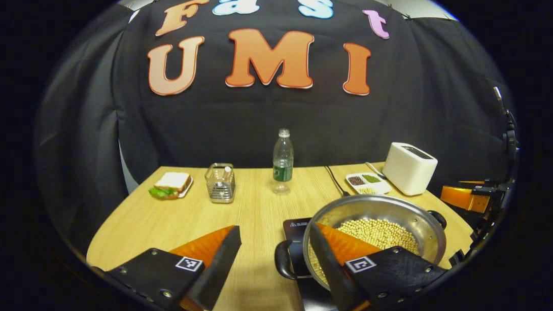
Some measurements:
Please tell me the depth of the black induction cooktop at x=297, y=224 as seen from the camera. 12.5 inches from the camera.
7.2 inches — is the sandwich plate at x=171, y=185 closer than that to the camera? Return a boolean. false
The black induction cooktop at x=297, y=224 is how far from the steel pot at x=381, y=207? Straight line: 7.7 inches.
What's nearer the camera in this picture, the white toaster at x=410, y=167 or the spot at x=207, y=251? The spot at x=207, y=251 is closest.
